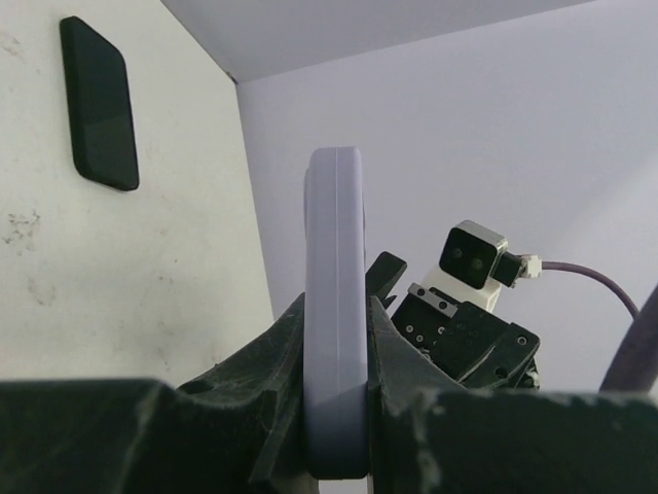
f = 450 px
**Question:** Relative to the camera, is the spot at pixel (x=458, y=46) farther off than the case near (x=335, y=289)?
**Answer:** yes

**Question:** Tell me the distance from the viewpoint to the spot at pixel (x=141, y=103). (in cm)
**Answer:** 51.7 cm

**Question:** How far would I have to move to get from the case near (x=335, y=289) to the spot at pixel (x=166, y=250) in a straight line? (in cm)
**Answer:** 45.0 cm

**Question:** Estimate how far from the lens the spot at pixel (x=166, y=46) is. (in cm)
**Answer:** 60.6 cm

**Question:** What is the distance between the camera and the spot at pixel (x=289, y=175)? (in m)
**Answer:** 0.891 m

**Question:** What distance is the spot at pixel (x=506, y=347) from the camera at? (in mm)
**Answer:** 298 mm

